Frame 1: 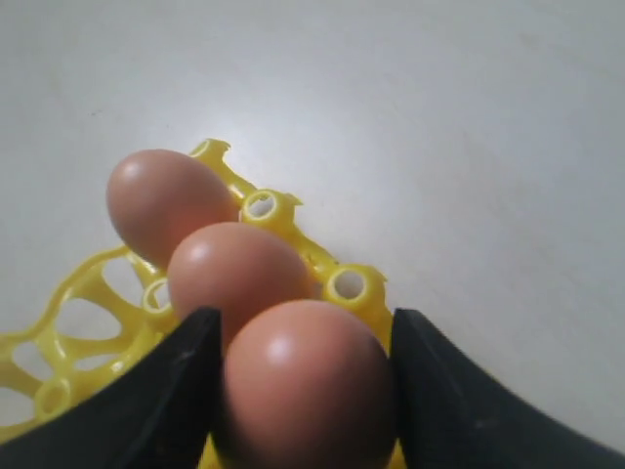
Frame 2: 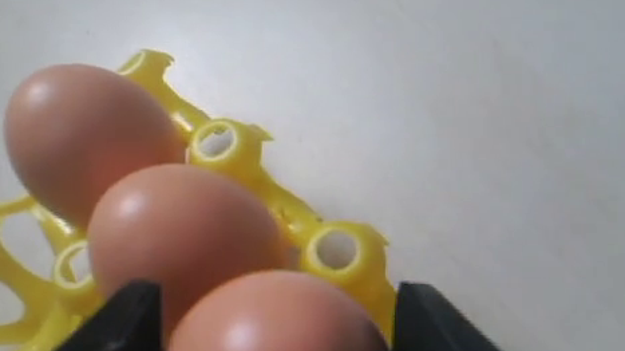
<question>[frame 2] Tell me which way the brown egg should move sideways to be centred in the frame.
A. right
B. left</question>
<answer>A</answer>
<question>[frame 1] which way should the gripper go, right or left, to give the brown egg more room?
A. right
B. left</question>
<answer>A</answer>
